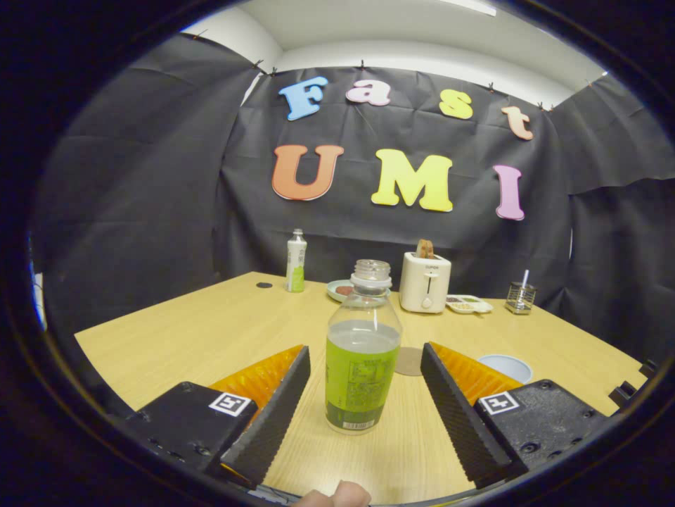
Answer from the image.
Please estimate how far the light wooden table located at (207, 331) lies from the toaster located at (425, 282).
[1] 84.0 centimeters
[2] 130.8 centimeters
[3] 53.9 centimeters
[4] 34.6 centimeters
3

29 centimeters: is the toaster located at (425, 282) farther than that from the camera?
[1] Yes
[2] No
1

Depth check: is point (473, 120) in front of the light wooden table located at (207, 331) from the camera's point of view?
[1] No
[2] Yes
1

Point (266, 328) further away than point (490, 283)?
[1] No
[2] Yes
1

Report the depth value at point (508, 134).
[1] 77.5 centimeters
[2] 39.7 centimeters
1

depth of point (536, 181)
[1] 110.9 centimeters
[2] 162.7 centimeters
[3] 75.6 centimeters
3

